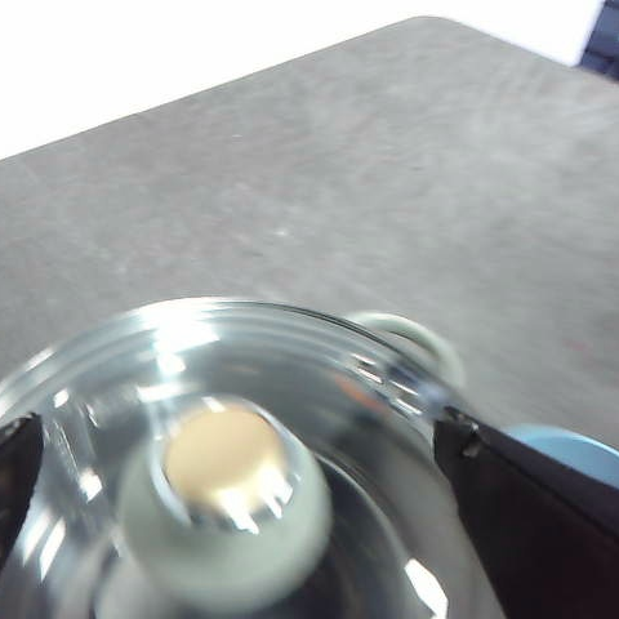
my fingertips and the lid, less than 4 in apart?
Yep.
